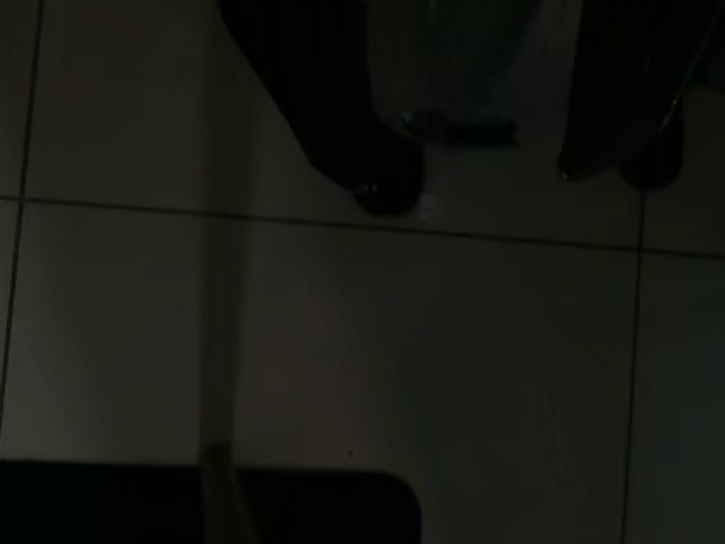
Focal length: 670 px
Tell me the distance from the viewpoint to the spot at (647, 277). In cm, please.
Approximately 65 cm
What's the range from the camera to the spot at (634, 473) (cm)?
Approximately 65 cm
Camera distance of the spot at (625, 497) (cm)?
Approximately 65 cm
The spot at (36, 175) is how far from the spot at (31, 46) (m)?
Approximately 0.12 m
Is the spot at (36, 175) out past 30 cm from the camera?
Yes
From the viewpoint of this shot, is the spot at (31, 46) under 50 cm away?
No
